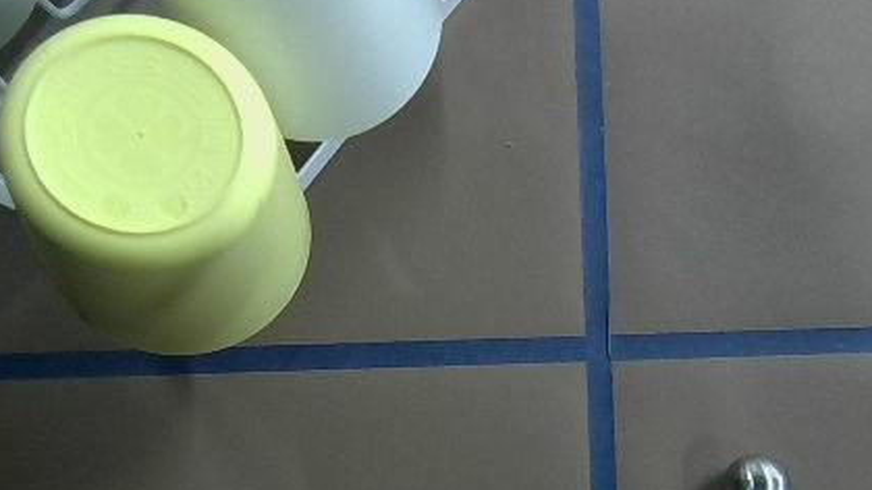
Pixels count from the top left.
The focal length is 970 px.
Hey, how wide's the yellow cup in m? 0.057 meters
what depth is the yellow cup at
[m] 0.208 meters
